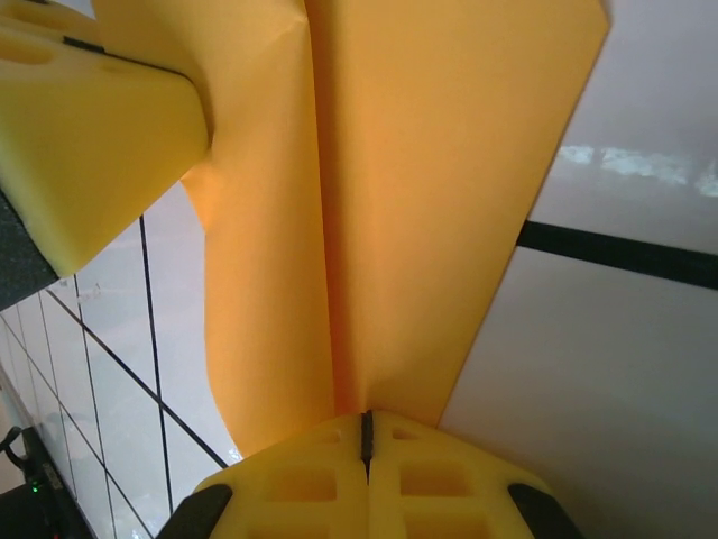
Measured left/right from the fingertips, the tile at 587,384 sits 0.030 m to the right.
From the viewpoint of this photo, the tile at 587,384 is 0.062 m away.
